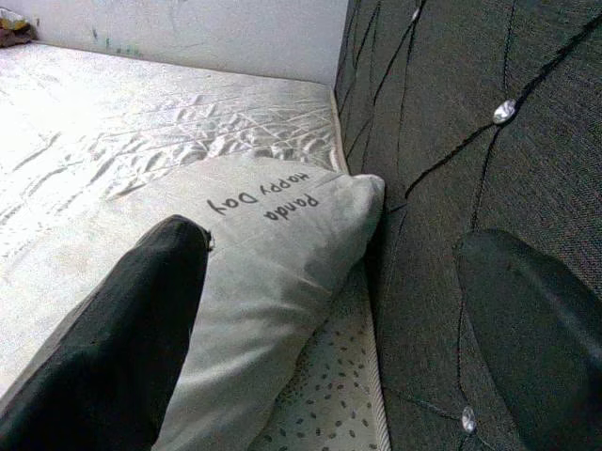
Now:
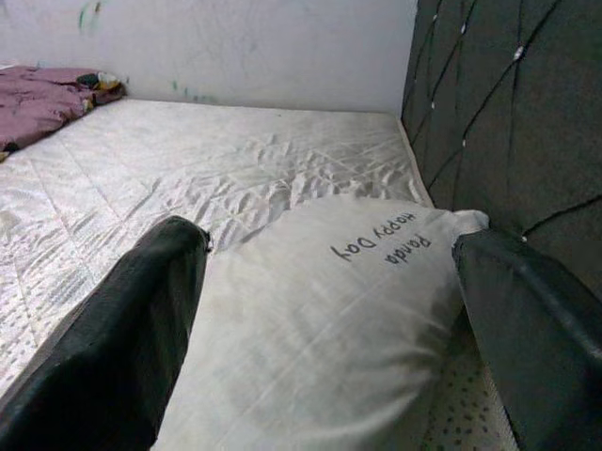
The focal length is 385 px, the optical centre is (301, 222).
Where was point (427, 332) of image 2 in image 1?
[296, 288]
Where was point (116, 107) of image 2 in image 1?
[21, 51]
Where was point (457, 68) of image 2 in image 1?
[374, 34]
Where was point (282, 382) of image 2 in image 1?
hidden
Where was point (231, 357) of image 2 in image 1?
[64, 307]
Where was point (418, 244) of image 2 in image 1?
[304, 203]
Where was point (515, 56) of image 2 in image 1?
[413, 17]
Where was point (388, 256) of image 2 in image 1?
[268, 213]
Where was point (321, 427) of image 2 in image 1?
hidden
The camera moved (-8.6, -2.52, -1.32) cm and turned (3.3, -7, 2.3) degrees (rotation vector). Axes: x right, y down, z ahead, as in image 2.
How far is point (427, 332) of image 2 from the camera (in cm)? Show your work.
In image 1: (296, 288)
Lens distortion: small
Without the rotation = (296, 288) rotated by (-3.3, 7, -2.3) degrees = (347, 311)
Parallax in x = 347 − 427 = -80 px
Pixels from centre = 347 − 301 = 46 px
Depth = (focal length × move right − pixels from centre × move ahead) ÷ parallax = (385 × (-8.6) − 46 × (-1.32)) ÷ (-80) = (-3311 − (-60.72)) ÷ (-80) = -3250.28 ÷ (-80) = 40.6 cm
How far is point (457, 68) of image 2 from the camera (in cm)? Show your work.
In image 1: (374, 34)
Lens distortion: small
Without the rotation = (374, 34) rotated by (-3.3, 7, -2.3) degrees = (414, 52)
Parallax in x = 414 − 457 = -43 px
Pixels from centre = 414 − 301 = 113 px
Depth = (focal length × move right − pixels from centre × move ahead) ÷ parallax = (385 × (-8.6) − 113 × (-1.32)) ÷ (-43) = (-3311 − (-149.16)) ÷ (-43) = -3161.84 ÷ (-43) = 73.5 cm
